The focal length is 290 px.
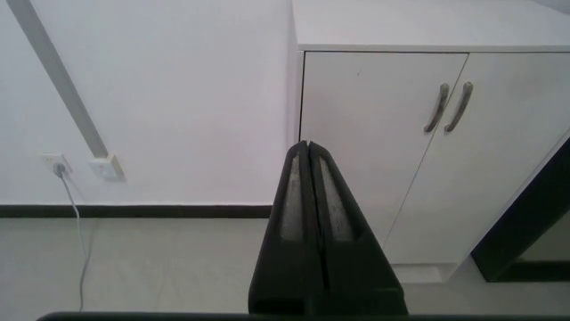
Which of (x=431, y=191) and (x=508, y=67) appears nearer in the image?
(x=508, y=67)

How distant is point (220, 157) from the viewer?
0.946m

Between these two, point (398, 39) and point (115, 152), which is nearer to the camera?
point (398, 39)

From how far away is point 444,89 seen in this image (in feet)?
1.511

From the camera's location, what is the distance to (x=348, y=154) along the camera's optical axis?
55.3 cm

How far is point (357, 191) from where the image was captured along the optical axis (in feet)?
2.067

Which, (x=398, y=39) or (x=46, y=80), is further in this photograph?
(x=46, y=80)

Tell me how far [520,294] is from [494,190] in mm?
604

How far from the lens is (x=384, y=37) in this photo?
422 millimetres

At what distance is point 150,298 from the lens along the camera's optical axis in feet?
3.079

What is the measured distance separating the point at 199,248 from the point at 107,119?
52.5 centimetres

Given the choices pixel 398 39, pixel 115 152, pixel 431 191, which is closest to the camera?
pixel 398 39

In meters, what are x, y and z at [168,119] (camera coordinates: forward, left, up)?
(0.844, 0.334, 0.130)

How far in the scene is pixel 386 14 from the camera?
48.7cm

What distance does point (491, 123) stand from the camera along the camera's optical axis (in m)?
0.519

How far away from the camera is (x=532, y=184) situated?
0.778 m

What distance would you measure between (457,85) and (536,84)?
0.430 feet

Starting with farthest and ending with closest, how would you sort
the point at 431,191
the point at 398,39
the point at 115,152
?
the point at 115,152
the point at 431,191
the point at 398,39

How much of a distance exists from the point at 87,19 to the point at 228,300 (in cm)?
85.7

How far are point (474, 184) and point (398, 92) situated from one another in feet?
1.067

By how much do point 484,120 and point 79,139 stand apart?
105.9 centimetres

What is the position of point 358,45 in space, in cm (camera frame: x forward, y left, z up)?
(40.7, -10.5, 16.8)

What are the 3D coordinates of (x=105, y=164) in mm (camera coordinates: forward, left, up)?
(928, 570, 1)
